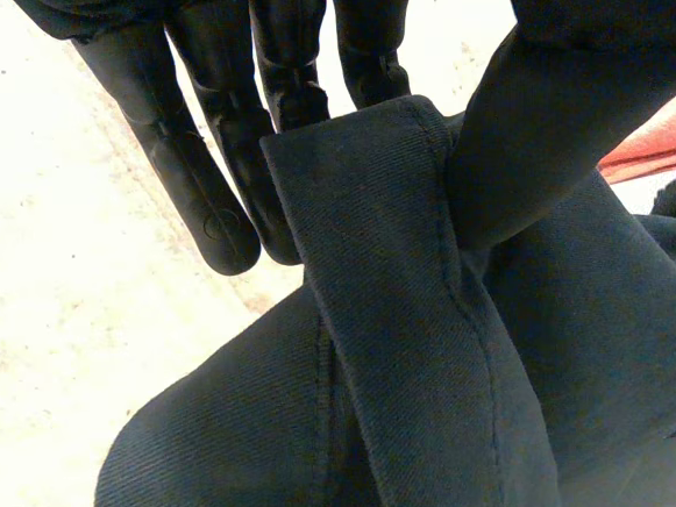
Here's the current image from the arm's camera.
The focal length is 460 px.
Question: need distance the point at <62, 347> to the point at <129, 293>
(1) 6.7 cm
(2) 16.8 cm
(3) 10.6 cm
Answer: (3)

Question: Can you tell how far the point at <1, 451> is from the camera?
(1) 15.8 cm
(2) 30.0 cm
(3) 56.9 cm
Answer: (3)

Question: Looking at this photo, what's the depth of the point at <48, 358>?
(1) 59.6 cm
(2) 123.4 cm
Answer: (1)

